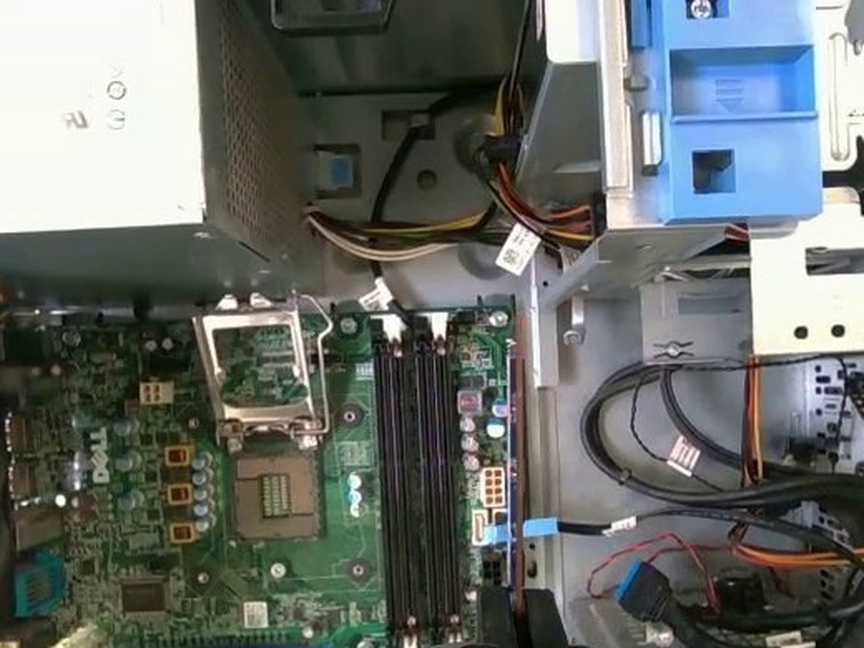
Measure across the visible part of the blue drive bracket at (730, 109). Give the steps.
True size ≈ 4.1 cm
Edge pixels: (659, 113), (816, 105)
Size in pixels = √((816 - 659)² + (113 - 105)²) = 157 px
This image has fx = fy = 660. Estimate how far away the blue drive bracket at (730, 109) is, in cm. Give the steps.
Depth = focal length × true size / size in pixels = 660 × 4.1 / 157 = 17.2 cm
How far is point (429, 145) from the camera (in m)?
0.322
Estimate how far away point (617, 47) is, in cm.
16.5
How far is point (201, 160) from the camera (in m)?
0.170
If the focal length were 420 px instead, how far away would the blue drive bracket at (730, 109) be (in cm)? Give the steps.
Depth = focal length × true size / size in pixels = 420 × 4.1 / 157 = 11.0 cm
